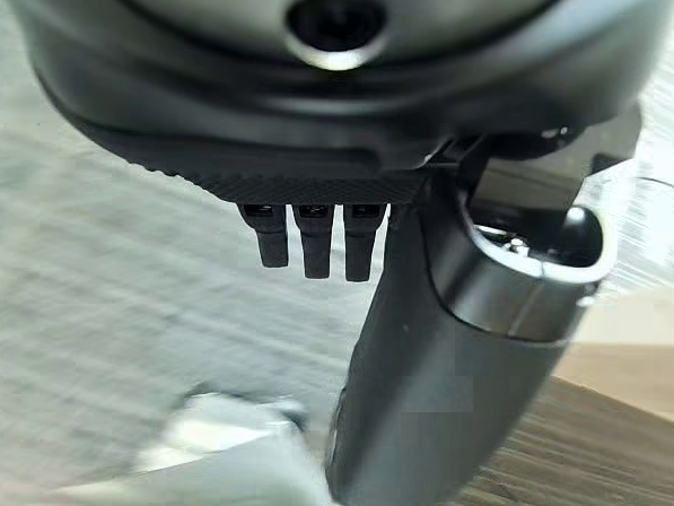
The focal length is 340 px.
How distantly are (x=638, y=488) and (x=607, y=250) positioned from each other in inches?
40.88

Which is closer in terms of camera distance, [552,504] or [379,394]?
[379,394]

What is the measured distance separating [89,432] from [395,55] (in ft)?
2.429

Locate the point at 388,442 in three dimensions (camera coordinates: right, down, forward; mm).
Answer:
(11, 41, 72)

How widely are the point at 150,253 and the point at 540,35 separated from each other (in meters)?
0.674

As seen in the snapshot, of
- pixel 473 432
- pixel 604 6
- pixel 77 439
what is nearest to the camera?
pixel 604 6

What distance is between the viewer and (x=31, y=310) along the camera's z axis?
0.575 metres

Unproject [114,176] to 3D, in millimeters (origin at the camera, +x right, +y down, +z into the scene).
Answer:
(-393, -134, 620)

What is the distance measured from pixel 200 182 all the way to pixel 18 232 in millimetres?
718

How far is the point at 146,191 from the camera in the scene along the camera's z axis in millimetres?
626

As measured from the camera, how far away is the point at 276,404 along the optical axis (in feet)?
2.014

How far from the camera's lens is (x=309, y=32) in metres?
0.044

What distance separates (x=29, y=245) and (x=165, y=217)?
217 millimetres

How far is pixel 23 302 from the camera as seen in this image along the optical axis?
57.5cm

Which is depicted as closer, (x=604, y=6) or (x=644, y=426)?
(x=604, y=6)

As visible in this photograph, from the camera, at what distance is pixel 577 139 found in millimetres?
50

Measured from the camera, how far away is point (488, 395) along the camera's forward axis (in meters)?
0.059

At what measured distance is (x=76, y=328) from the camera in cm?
58.2

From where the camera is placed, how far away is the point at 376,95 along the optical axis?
47 mm

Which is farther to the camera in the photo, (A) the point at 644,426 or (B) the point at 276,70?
(A) the point at 644,426

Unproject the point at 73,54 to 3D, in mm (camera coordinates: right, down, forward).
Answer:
(-34, -26, 46)

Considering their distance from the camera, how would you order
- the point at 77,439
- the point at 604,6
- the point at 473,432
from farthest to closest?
the point at 77,439, the point at 473,432, the point at 604,6

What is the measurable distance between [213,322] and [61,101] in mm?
609
